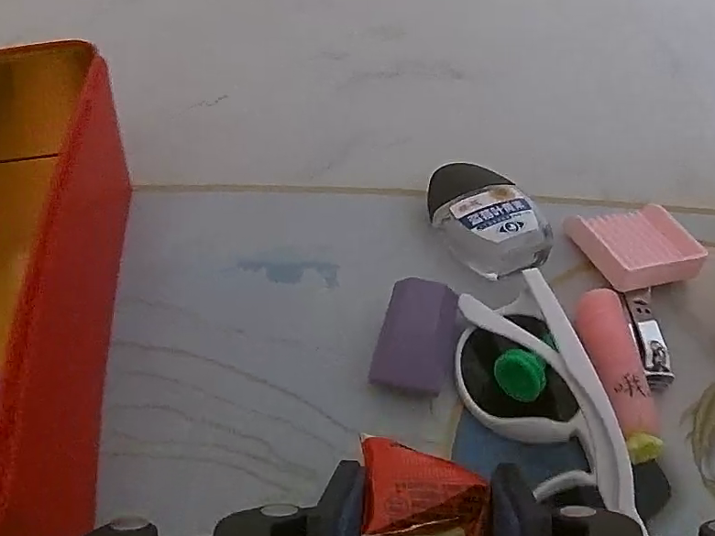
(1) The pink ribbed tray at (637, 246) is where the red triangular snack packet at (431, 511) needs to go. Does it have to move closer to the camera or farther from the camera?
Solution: farther
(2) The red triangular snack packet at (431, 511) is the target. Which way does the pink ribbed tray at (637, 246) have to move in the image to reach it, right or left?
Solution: left
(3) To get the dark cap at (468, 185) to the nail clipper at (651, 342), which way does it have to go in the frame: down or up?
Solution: down
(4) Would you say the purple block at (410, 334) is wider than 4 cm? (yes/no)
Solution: no
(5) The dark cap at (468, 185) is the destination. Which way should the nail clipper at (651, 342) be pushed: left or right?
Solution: left
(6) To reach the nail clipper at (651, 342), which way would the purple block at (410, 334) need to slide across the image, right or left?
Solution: right
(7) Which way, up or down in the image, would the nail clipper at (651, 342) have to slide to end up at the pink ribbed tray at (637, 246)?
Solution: up
